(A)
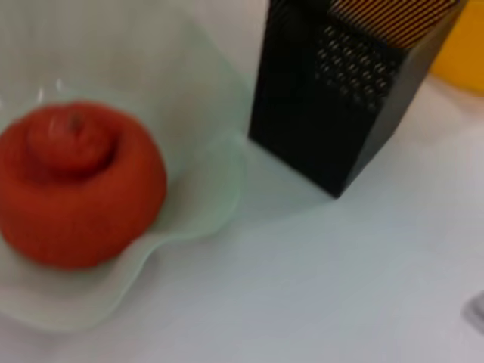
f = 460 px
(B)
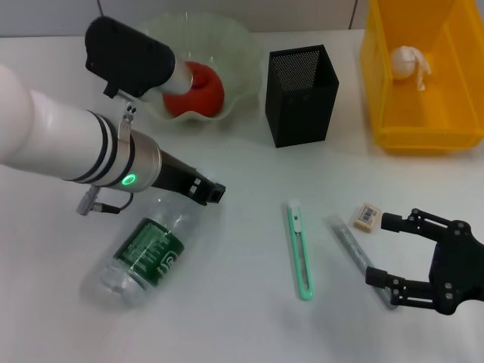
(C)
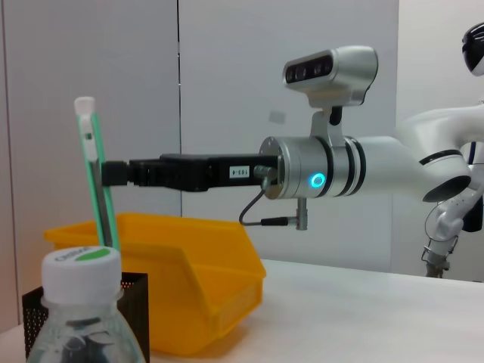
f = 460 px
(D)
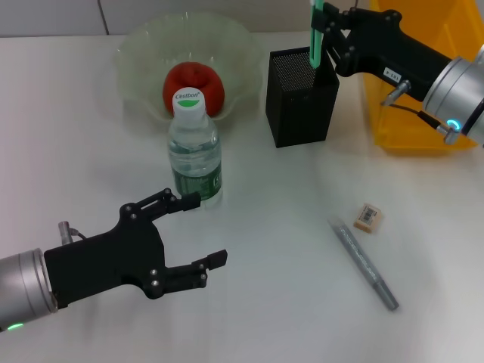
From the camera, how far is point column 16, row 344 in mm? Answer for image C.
512 mm
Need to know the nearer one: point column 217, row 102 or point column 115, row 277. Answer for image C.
point column 115, row 277
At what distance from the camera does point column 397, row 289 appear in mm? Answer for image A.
254 mm
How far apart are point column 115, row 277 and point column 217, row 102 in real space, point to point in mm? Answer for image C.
712 mm
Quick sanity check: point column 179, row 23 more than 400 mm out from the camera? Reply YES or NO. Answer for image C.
YES
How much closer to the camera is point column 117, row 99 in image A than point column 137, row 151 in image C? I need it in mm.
478 mm
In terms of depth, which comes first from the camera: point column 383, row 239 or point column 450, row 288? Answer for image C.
point column 450, row 288
